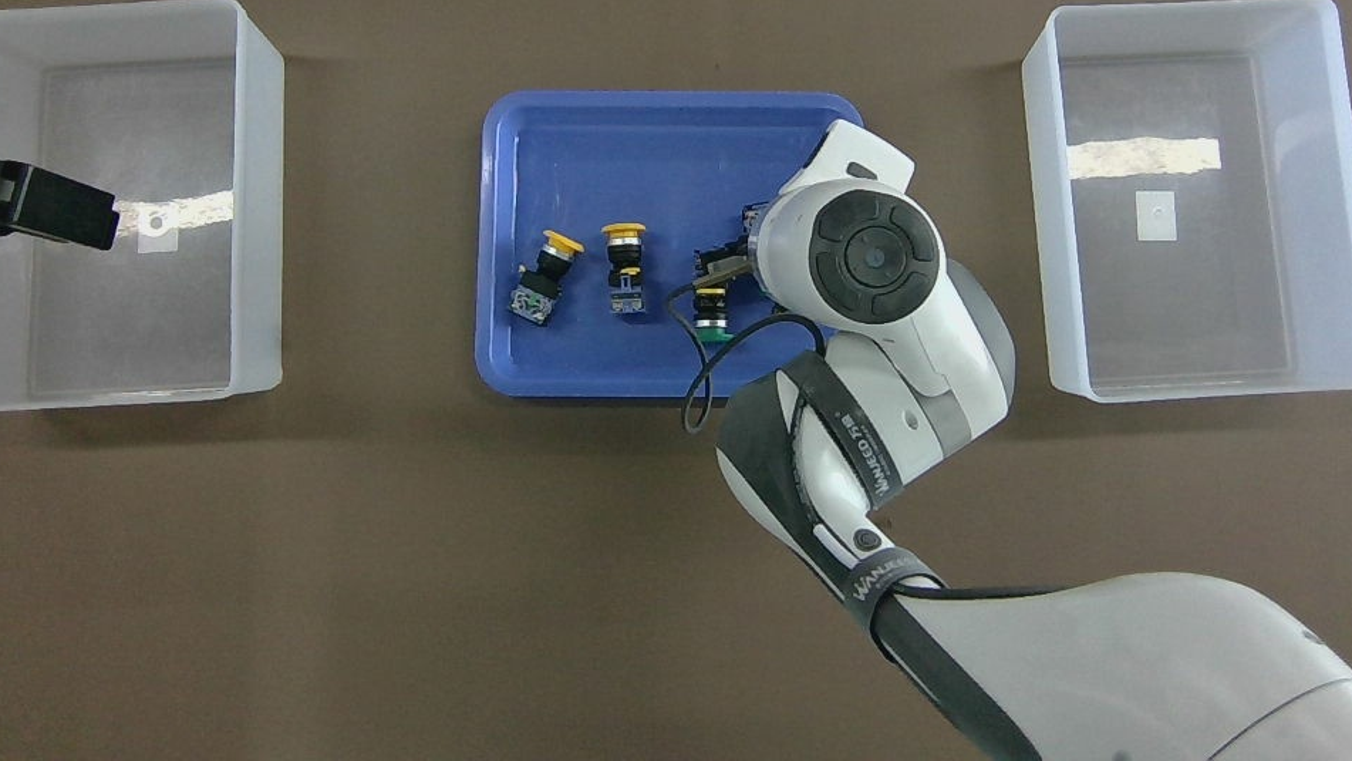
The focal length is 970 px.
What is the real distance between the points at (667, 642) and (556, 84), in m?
0.501
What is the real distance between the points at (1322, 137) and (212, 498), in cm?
99.9
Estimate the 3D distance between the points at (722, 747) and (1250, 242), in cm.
64.7
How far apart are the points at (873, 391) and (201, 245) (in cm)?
63.6
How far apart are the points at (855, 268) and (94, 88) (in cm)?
76.3
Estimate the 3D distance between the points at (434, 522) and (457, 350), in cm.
15.0
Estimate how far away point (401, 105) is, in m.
0.895
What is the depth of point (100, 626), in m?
0.819
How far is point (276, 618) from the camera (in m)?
0.821
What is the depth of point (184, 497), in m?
0.838
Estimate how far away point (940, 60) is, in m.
0.903
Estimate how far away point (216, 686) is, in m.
0.815
